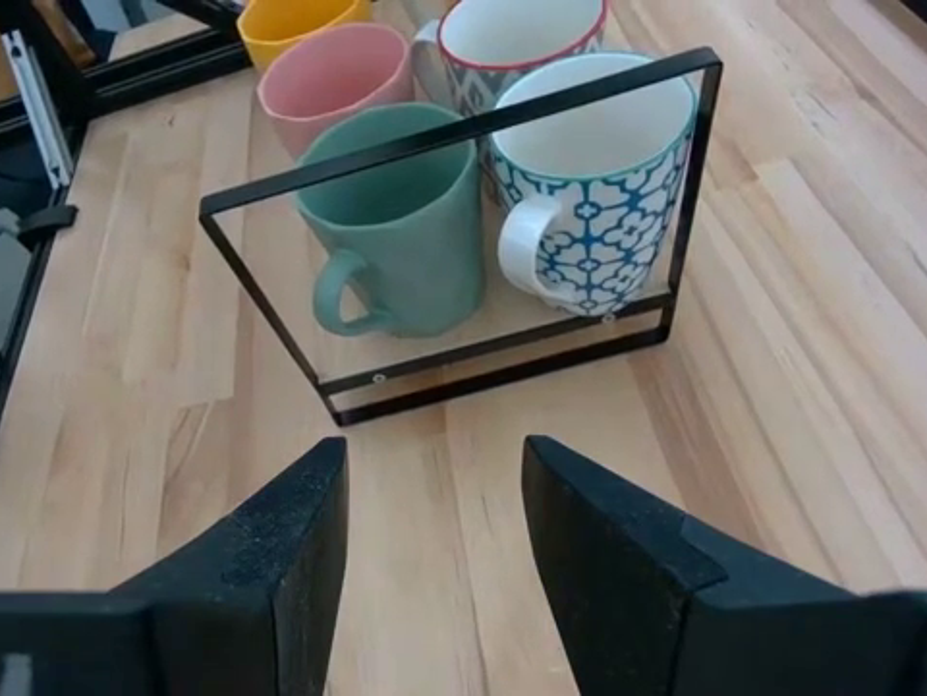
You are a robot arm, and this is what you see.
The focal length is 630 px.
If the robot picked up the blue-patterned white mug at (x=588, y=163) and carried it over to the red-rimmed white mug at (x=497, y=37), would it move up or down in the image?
up
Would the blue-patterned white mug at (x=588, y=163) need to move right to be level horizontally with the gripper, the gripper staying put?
nope
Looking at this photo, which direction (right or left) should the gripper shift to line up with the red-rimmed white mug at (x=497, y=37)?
right
